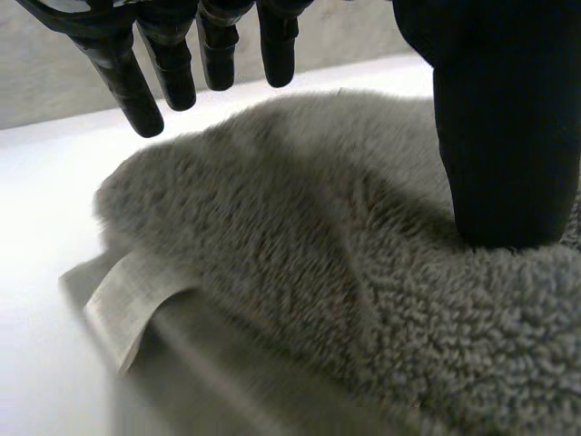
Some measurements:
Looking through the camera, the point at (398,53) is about 880 millimetres away.
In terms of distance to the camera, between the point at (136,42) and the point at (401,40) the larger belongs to the point at (401,40).
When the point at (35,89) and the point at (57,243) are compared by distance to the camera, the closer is the point at (57,243).
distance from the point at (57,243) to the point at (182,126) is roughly 277 millimetres
